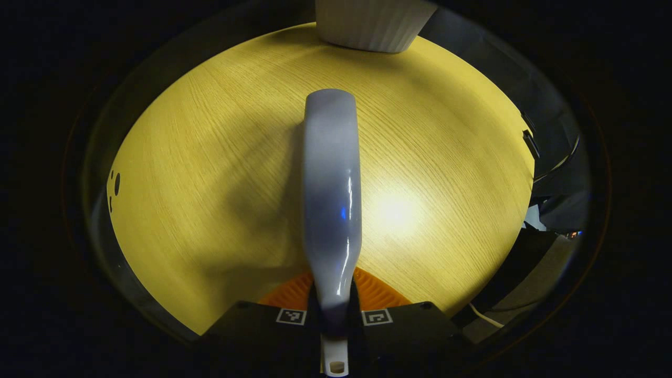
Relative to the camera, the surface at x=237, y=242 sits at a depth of 5.8 in.
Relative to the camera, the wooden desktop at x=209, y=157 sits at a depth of 5.8 in.
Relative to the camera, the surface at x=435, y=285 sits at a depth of 6.3 in.
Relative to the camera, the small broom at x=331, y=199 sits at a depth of 3.8 in.
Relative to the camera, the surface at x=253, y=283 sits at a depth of 5.7 in.
